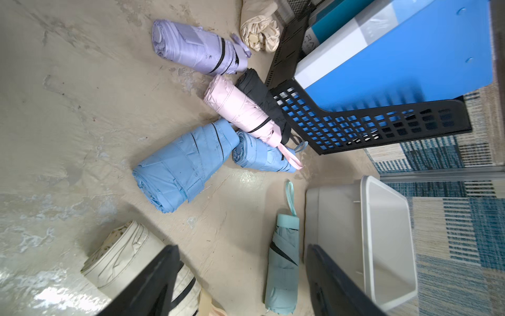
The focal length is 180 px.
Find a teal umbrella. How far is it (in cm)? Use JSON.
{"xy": [282, 262], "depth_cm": 32.9}
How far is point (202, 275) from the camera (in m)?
0.27
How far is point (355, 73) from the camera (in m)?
0.32
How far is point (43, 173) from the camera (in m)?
0.18
